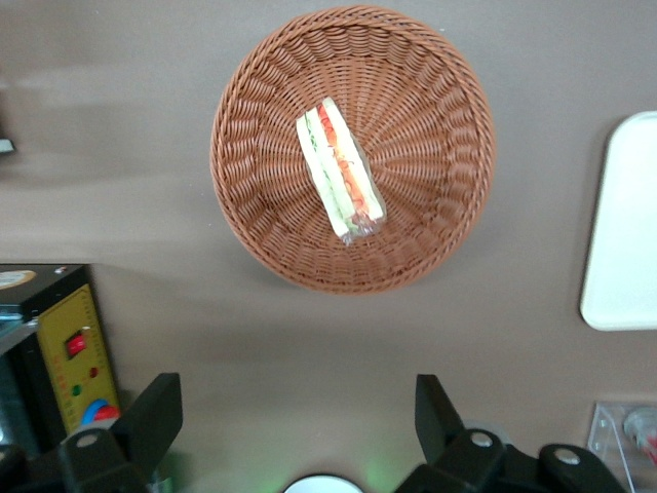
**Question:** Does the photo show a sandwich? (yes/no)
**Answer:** yes

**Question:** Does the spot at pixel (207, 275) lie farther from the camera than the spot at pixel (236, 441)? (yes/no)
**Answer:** no

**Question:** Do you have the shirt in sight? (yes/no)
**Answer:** no

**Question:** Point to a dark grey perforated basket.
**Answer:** No dark grey perforated basket in view, so I can't say.

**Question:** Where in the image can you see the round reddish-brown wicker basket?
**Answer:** (258, 205)

